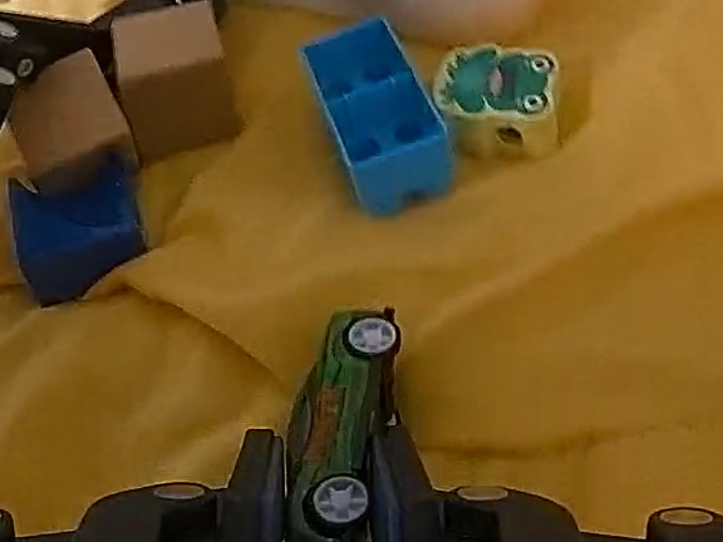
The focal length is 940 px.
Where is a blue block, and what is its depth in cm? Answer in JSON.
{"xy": [78, 239], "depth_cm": 22.3}
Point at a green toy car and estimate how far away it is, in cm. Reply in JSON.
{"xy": [335, 457], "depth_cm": 12.8}
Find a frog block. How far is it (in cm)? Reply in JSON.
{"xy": [497, 99], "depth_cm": 22.1}
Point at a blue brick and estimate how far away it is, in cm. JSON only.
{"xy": [373, 117], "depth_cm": 22.1}
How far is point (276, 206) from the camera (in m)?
0.232
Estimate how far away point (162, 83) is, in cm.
24.0
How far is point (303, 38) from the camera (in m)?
0.269
